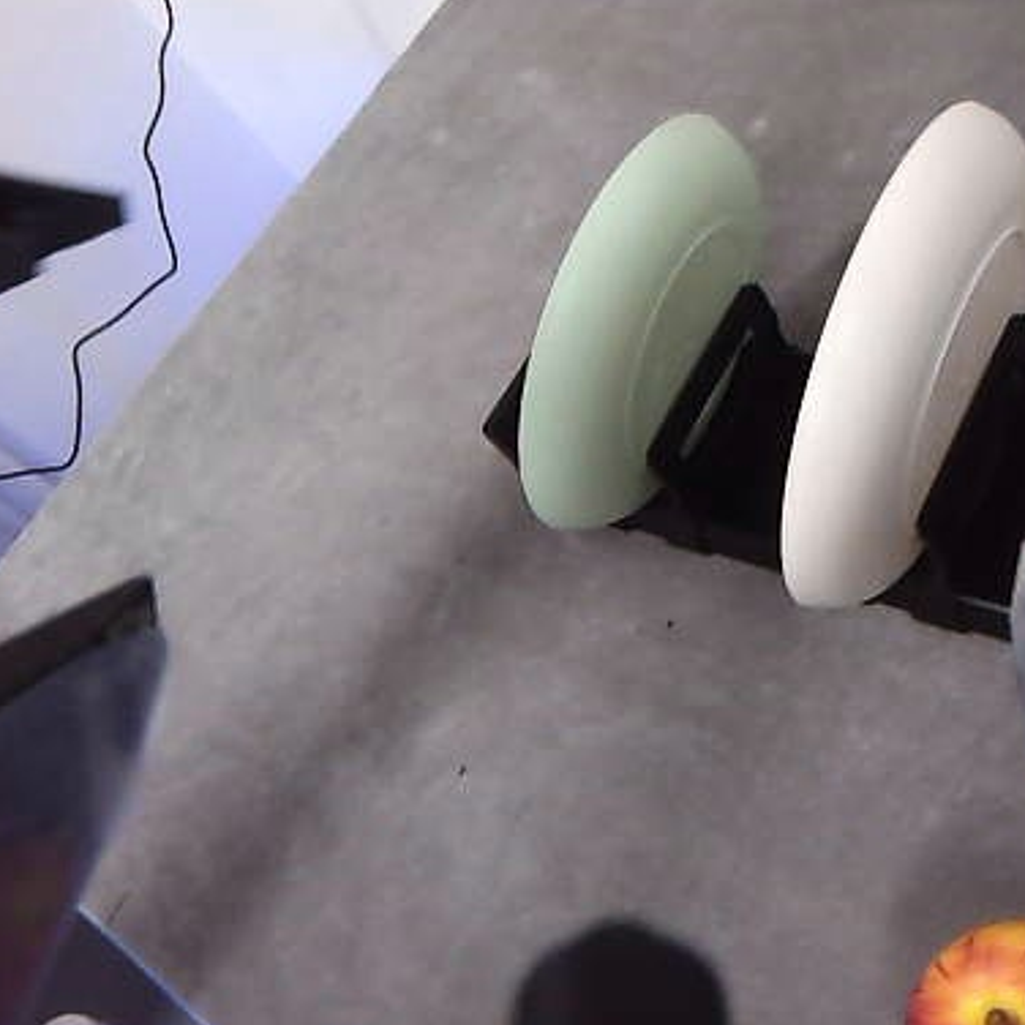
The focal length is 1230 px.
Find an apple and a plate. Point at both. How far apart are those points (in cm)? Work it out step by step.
Apple: pixel (1020, 977), depth ~ 36.3 cm
Plate: pixel (941, 268), depth ~ 39.2 cm
Offset across the image ~ 21.2 cm
Depth offset = 39.2 - 36.3 = 2.9 cm
Straight-line distance = sqrt(offset across the image**2 + depth offset**2) = sqrt(21.2**2 + 2.9**2) = 21.4 cm
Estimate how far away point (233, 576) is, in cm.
75.8
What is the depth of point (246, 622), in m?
0.73
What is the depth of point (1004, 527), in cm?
52.1
